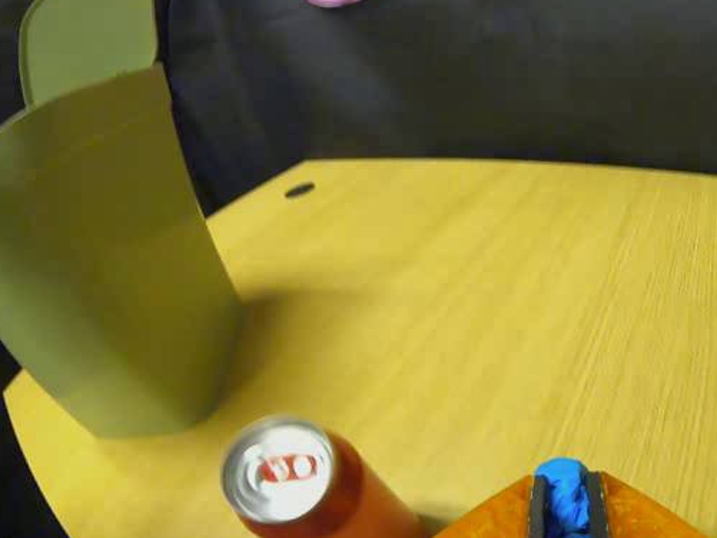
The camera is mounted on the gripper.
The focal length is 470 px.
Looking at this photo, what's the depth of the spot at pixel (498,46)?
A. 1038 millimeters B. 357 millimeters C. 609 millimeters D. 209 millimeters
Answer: C.
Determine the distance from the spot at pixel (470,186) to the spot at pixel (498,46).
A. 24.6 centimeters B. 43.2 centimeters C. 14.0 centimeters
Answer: A.
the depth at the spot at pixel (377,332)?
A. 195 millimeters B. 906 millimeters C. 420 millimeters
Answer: C.
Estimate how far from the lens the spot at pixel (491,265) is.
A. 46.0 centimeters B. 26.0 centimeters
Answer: A.
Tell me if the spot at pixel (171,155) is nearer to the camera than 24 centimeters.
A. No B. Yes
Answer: A.
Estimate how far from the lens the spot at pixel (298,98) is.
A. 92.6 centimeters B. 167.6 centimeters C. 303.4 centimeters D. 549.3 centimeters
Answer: A.
